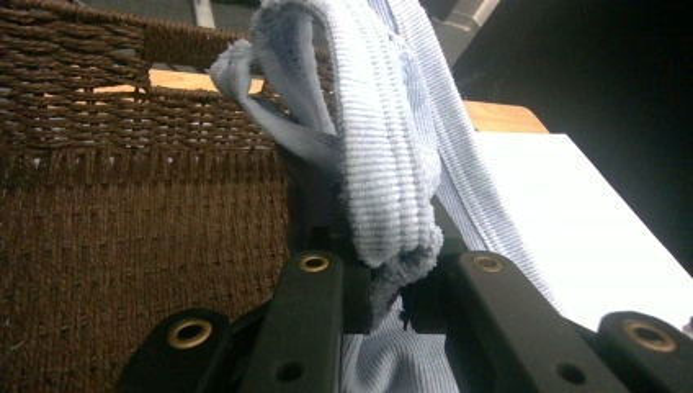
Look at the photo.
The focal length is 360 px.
Camera distance of pixel column 151, row 195, in centimetres? Digits only. -> 27.3
What is the distance between the camera and pixel column 152, row 105, in centimetres? Digits only. -> 26.1
Give me the depth of pixel column 551, row 100. Measure in centimetres. Digits only. -> 128.0
Quick one: depth of pixel column 31, row 326, in centimetres? Digits only. -> 19.9
